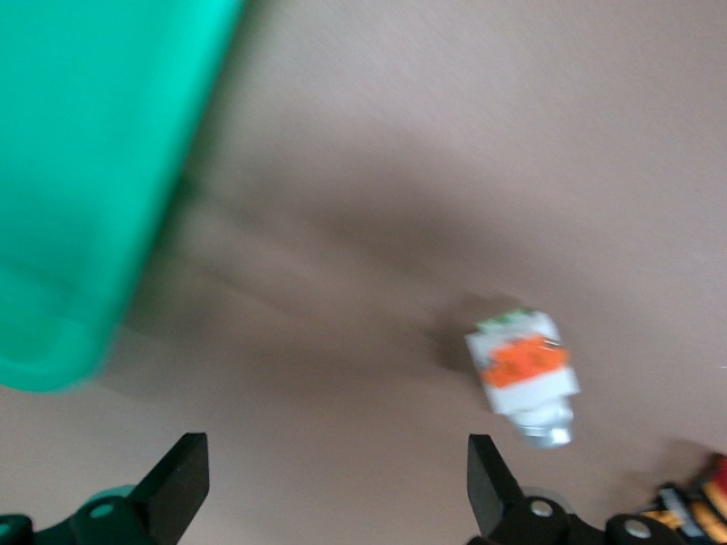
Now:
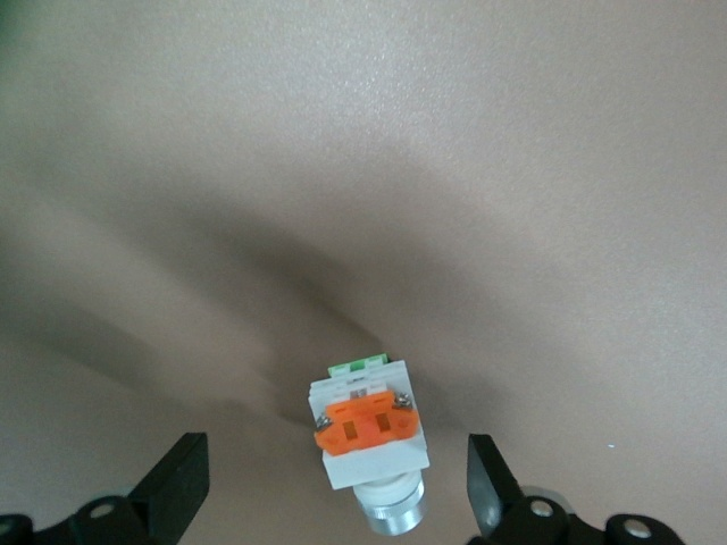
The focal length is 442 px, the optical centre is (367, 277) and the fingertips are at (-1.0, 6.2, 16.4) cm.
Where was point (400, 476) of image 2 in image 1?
[551, 403]
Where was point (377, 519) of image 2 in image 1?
[532, 436]
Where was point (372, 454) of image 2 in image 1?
[528, 385]
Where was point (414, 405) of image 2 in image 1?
[557, 345]
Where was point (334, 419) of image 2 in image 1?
[494, 360]
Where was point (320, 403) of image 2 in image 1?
[480, 349]
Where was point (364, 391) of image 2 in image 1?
[514, 336]
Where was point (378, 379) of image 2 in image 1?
[523, 327]
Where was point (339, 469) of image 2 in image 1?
[502, 398]
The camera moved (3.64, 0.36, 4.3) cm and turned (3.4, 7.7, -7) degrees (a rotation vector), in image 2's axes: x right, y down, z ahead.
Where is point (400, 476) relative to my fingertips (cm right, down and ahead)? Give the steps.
In image 1: (551, 403)
Lens distortion: small
Without the rotation = (551, 403) rotated by (-3.4, -7.7, 7) degrees = (470, 443)
Disparity in x = 470 − 400 = 70 px
Pixels from centre = 470 − 367 = 103 px
Depth = (focal length × move right − pixels from centre × move ahead) ÷ disparity = (442 × 3.64 − 103 × 4.3) ÷ 70 = (1608.88 − 442.9) ÷ 70 = 1165.98 ÷ 70 = 16.7 cm
Right of the camera = (x − centre x) × depth ÷ focal length = (400 − 367) × 16.7 ÷ 442 = 1.2 cm
Down from the camera = (y − centre y) × depth ÷ focal length = (476 − 277) × 16.7 ÷ 442 = 7.5 cm
From the fingertips = (right, down, depth) − fingertips = (1.2, 7.5, 16.7) − (-1.0, 6.2, 16.4) = (2.2, 1.3, 0.3) cm
If I closed now, would that point be between the fingertips? maybe
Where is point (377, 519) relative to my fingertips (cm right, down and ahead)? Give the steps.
In image 1: (532, 436)
Lens distortion: small
Without the rotation = (532, 436) rotated by (-3.4, -7.7, 7) degrees = (449, 475)
Disparity in x = 449 − 377 = 72 px
Pixels from centre = 449 − 367 = 82 px
Depth = (focal length × move right − pixels from centre × move ahead) ÷ disparity = (442 × 3.64 − 82 × 4.3) ÷ 72 = (1608.88 − 352.6) ÷ 72 = 1256.28 ÷ 72 = 17.4 cm
Right of the camera = (x − centre x) × depth ÷ focal length = (377 − 367) × 17.4 ÷ 442 = 0.4 cm
Down from the camera = (y − centre y) × depth ÷ focal length = (519 − 277) × 17.4 ÷ 442 = 9.5 cm
From the fingertips = (right, down, depth) − fingertips = (0.4, 9.5, 17.4) − (-1.0, 6.2, 16.4) = (1.4, 3.3, 1.0) cm
If I closed now, would that point be between the fingertips? no
